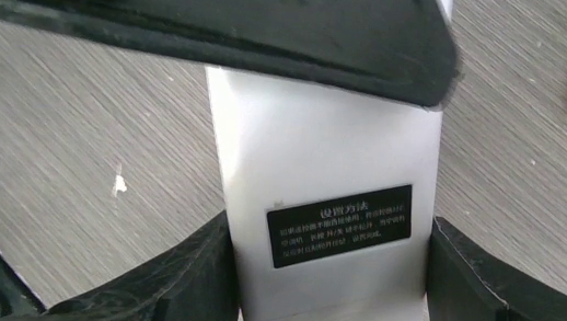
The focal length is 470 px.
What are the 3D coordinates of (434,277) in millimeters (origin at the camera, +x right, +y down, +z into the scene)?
(41, 32, 124)

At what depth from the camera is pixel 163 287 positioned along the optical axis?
89mm

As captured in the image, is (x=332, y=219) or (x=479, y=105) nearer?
(x=332, y=219)

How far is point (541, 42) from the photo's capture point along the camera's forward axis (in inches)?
11.53

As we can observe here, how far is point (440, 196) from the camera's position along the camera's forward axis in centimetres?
29.8

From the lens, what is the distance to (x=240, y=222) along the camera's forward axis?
0.371 ft

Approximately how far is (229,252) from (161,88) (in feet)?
0.83

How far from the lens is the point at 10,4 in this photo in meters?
0.07

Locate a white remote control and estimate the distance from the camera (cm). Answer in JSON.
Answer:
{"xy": [327, 268], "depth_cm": 12.1}

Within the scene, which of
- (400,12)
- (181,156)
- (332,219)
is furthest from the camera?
(181,156)

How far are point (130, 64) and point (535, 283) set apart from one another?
332 millimetres

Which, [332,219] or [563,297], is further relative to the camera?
[332,219]

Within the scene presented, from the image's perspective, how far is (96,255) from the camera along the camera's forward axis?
1.151 ft

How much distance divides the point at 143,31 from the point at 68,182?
31.9 centimetres

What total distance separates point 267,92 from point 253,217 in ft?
0.10

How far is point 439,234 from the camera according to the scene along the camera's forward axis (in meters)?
0.12

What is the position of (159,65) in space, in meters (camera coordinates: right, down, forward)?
(-0.088, -0.068, 0.356)

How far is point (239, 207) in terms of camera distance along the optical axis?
111 millimetres
